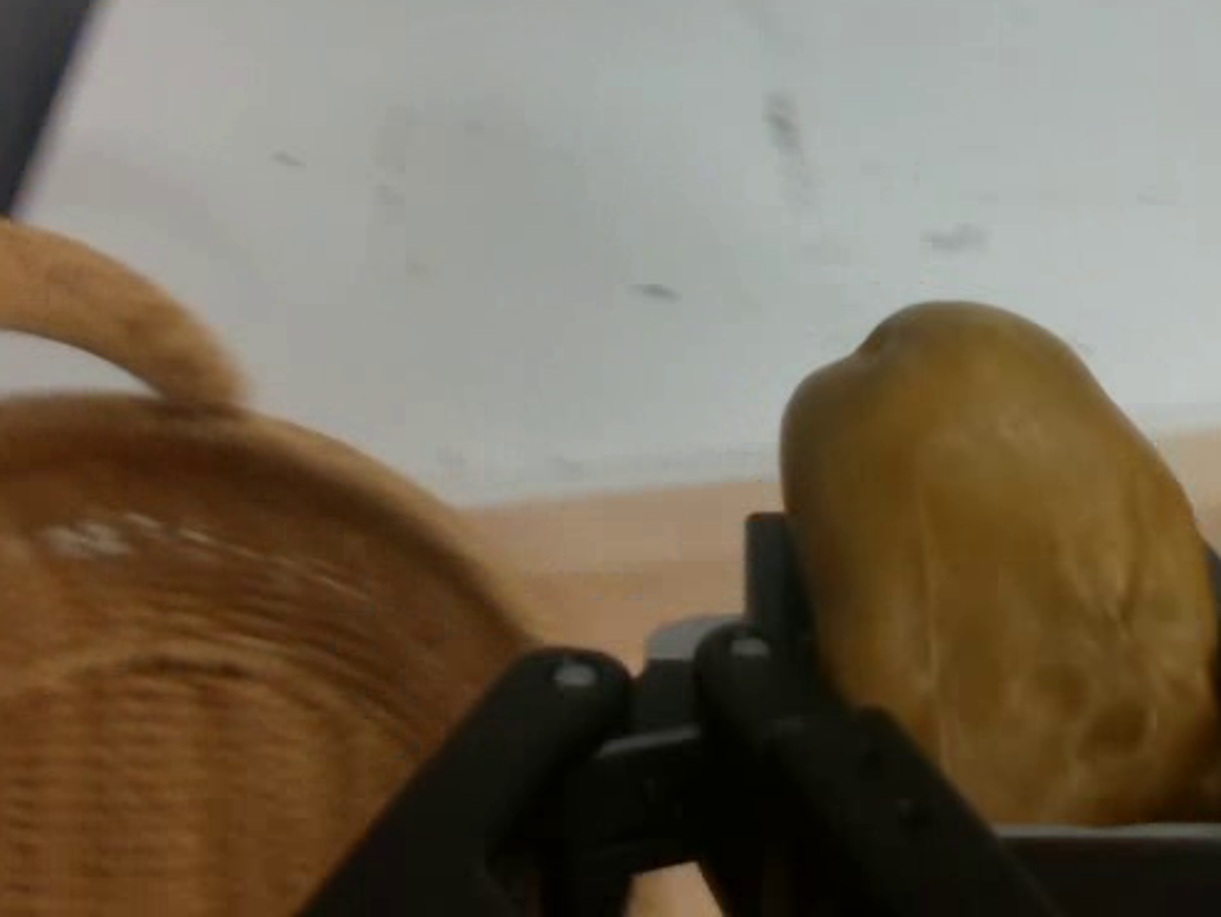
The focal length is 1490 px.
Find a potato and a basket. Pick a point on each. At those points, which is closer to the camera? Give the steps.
Potato: at (999, 545), depth ≈ 14.3 cm
Basket: at (213, 626), depth ≈ 35.1 cm
Comparison: 14.3 < 35.1
Closer: potato
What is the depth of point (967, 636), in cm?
13.8
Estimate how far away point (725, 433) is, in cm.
39.1
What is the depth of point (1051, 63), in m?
0.427
